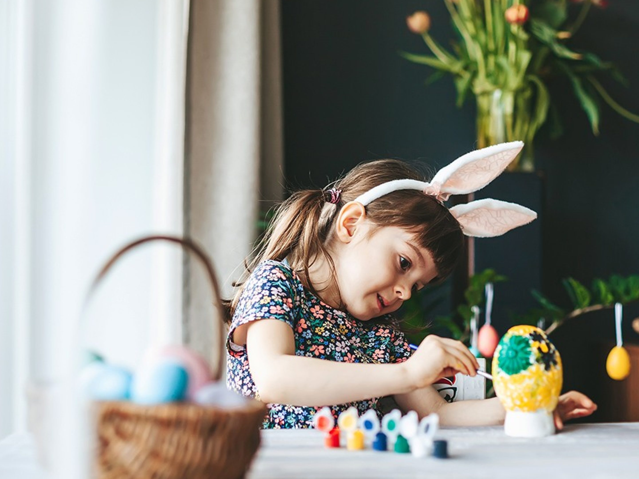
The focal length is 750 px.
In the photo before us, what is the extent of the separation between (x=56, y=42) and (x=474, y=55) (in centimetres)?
168

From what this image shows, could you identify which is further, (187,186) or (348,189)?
(187,186)

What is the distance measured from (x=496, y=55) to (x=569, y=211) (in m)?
0.65

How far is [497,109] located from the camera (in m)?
2.21

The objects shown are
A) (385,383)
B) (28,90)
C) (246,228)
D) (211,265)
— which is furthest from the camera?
(246,228)

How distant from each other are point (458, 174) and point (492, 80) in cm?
116

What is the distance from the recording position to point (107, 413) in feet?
1.83

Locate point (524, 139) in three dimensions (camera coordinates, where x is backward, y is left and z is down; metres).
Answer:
(-2.25, -0.62, -0.30)

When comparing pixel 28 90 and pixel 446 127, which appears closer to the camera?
pixel 28 90

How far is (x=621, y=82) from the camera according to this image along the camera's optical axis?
2.61 meters

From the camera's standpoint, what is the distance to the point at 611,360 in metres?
1.43

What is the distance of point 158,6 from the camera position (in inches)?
85.5

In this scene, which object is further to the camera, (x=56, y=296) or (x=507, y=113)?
(x=507, y=113)

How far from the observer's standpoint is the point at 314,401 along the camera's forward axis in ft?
3.10

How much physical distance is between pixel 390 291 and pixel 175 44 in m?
1.27

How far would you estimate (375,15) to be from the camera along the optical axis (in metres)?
2.54

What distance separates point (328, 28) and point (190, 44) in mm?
524

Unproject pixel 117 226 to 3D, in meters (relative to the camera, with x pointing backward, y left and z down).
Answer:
(-1.69, 0.45, -0.03)

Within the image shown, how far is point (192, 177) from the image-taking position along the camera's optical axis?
2215 millimetres

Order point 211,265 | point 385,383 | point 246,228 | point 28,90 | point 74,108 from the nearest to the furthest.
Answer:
point 74,108
point 211,265
point 385,383
point 28,90
point 246,228

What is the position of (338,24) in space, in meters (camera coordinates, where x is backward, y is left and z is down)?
(-2.52, -0.07, -0.72)

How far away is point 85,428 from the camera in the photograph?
1.62ft

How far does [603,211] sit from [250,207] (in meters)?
1.25
